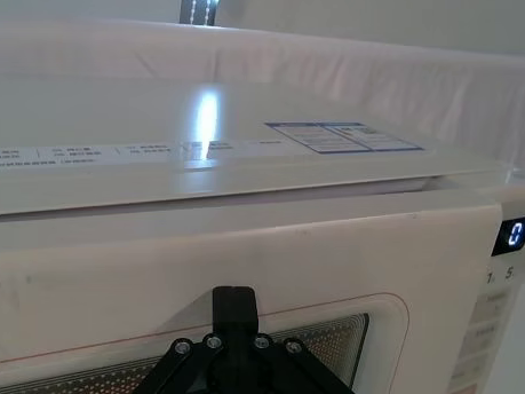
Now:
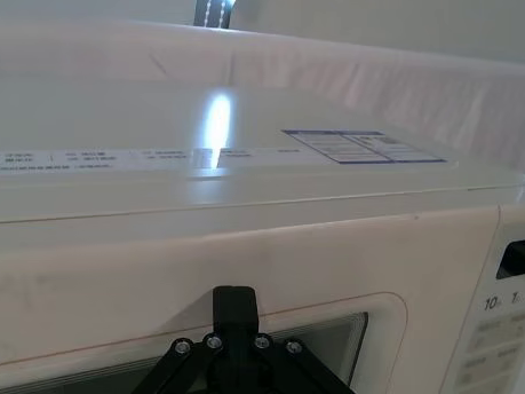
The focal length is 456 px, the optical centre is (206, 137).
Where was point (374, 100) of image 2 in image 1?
[359, 93]
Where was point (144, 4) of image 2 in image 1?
[129, 3]
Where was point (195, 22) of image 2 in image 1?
[180, 20]
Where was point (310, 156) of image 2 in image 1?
[291, 147]
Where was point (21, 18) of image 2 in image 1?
[5, 20]
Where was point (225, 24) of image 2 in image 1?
[211, 21]
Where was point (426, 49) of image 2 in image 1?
[409, 42]
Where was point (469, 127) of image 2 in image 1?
[453, 118]
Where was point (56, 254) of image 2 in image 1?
[41, 243]
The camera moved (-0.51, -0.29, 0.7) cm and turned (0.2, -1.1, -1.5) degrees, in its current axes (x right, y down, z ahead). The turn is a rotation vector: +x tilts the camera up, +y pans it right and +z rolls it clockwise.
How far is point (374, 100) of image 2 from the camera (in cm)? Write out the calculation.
In image 1: (359, 93)
Lens distortion: small
Without the rotation = (359, 93) rotated by (-0.2, 1.1, 1.5) degrees = (370, 98)
Disparity in x = 370 − 374 = -4 px, too small to triangulate
Estimated depth ≈ 66.4 cm
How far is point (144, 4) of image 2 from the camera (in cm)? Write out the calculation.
In image 1: (129, 3)
Lens distortion: small
Without the rotation = (129, 3) rotated by (-0.2, 1.1, 1.5) degrees = (142, 3)
Disparity in x = 142 − 144 = -2 px, too small to triangulate
Estimated depth ≈ 68.9 cm
